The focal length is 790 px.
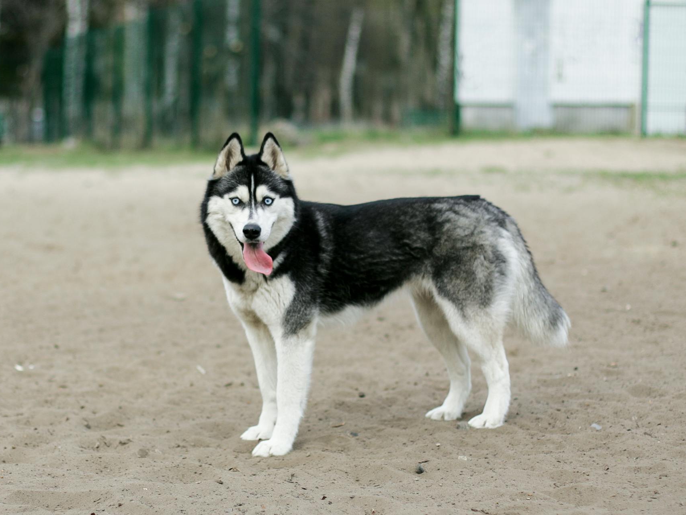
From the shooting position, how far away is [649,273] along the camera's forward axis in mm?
8376

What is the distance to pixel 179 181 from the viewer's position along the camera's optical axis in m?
13.3

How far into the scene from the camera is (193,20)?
60.0 ft

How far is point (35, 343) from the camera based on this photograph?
22.7 feet

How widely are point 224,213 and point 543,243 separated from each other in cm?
594

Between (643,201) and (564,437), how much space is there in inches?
274

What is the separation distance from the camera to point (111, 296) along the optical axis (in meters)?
8.41

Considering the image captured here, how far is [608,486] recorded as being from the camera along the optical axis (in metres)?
3.91

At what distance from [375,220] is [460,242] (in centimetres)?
56

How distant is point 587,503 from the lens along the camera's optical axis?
12.2ft

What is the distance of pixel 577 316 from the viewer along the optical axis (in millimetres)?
7327

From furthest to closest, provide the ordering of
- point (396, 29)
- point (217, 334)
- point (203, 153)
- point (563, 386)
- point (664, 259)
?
point (396, 29) > point (203, 153) > point (664, 259) > point (217, 334) > point (563, 386)

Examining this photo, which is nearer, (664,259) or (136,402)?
(136,402)

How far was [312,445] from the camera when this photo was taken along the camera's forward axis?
4.76 metres

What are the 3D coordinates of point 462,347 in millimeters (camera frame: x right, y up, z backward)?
(790, -595, -5212)

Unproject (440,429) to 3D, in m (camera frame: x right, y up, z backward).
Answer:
(0.61, -1.07, -4.94)

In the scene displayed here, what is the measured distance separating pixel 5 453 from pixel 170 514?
1391 mm

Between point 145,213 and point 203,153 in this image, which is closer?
point 145,213

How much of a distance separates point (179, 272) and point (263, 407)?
14.7ft

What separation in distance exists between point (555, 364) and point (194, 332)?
327cm

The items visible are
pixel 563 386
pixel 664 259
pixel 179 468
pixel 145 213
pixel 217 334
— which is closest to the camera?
pixel 179 468

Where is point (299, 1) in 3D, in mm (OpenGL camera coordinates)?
(-1597, 9515, -29391)

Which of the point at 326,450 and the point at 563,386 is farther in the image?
the point at 563,386
